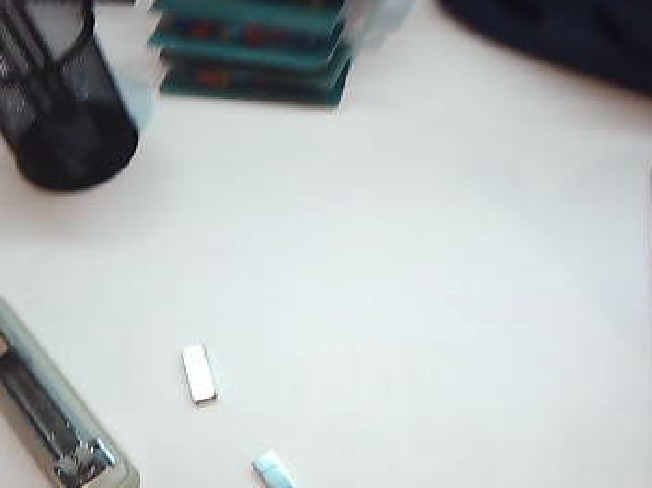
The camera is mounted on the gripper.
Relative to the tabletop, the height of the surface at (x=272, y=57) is 2.6 cm.
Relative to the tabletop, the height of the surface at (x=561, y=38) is 2.5 cm.
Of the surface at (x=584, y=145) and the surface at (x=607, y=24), the surface at (x=584, y=145) is lower.
